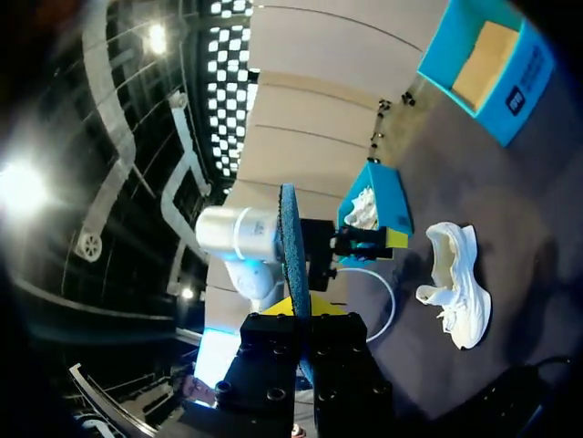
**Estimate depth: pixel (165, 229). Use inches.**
About 168.6 in from the camera.

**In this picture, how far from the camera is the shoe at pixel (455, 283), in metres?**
0.260 m from the camera.

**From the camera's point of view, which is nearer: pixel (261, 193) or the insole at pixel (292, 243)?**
Closer: the insole at pixel (292, 243)

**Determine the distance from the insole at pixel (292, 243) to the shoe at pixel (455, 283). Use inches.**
13.6 in

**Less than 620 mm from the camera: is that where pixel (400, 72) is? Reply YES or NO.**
NO

